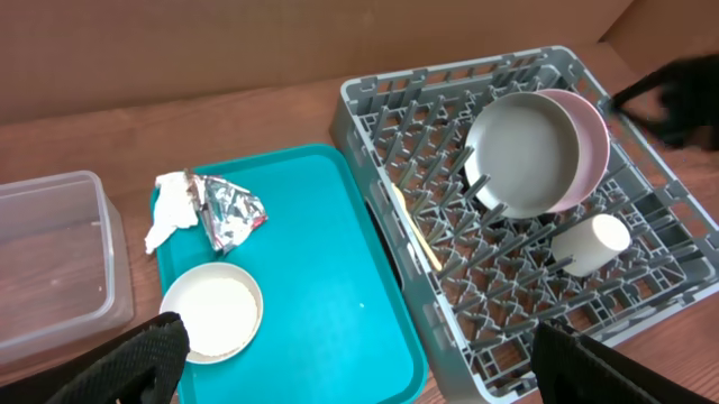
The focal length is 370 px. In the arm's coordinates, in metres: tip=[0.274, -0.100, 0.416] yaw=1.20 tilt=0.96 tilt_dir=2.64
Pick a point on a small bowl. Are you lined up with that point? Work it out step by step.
Small bowl: at (214, 269)
Going straight down, the gripper lands at: (297, 384)
Gap right in the picture ≈ -0.122 m
Gap up in the picture ≈ 0.135 m
Picture right, in the arm's axes = (cos(yaw), sin(yaw)) = (cos(1.20), sin(1.20)) = (0.362, 0.932)
Picture up, in the arm's axes = (-sin(yaw), cos(yaw)) = (-0.932, 0.362)
Move = gap right · picture right + gap up · picture up = -0.122 · (0.362, 0.932) + 0.135 · (-0.932, 0.362) = (-0.170, -0.065) m
Goal = tip + move = (0.274, -0.100) + (-0.170, -0.065) = (0.104, -0.165) m
Distance to move = √((-0.170)² + (-0.065)²) = 0.182 m
Lined up (within 0.02 m)? 0.182 ≥ 0.02, so no
